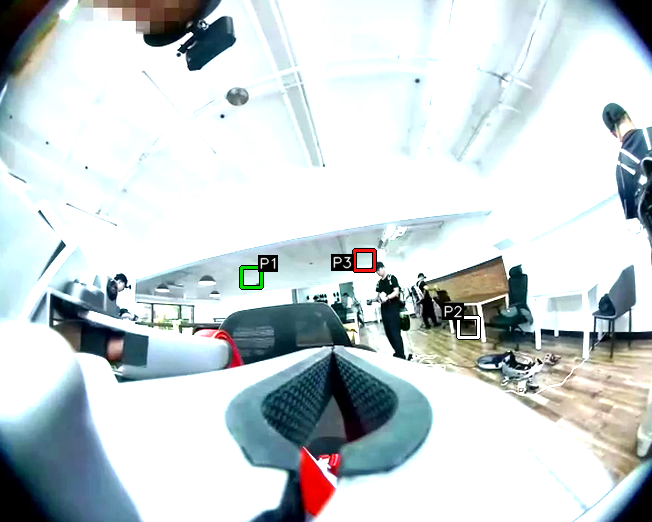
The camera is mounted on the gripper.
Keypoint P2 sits 312 cm from the camera.
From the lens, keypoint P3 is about 557 cm away.
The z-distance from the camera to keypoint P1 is 536 cm.
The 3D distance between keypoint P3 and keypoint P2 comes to 361 cm.
